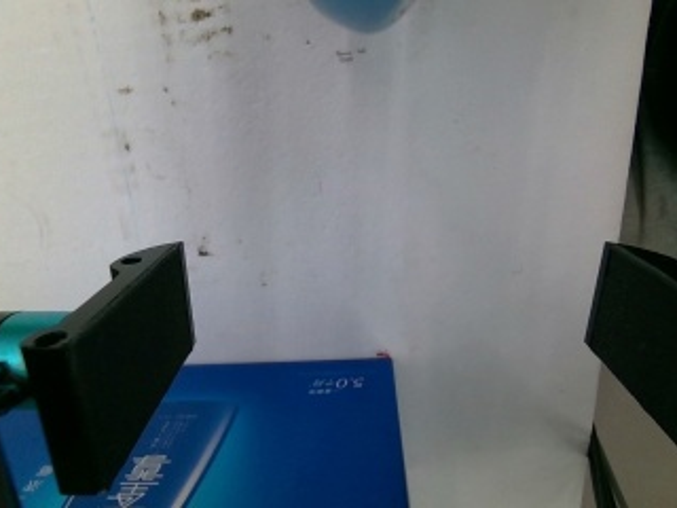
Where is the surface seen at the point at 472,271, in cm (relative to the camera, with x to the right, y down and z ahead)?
(8.6, 1.2, 29.2)

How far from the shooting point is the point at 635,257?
88mm

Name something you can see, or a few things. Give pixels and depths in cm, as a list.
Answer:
- blue box (263, 434): 24.6 cm

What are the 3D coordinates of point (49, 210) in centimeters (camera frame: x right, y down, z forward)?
(-18.0, -2.7, 28.9)

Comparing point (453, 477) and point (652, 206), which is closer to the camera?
point (453, 477)

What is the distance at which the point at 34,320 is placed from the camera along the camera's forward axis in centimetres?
8.1

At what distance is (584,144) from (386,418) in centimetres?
19.4

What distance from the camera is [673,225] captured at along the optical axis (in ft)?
1.26

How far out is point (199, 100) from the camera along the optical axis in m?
0.27

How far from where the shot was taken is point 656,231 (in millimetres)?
386

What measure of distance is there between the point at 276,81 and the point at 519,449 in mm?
305

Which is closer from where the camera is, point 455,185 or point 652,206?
point 455,185

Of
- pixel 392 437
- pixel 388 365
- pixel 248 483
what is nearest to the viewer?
pixel 248 483

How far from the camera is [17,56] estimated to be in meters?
0.26

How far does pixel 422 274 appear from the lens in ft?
0.96

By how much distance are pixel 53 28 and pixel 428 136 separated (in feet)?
0.71

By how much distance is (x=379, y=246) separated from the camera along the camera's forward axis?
289 mm

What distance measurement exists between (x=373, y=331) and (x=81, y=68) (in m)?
0.23
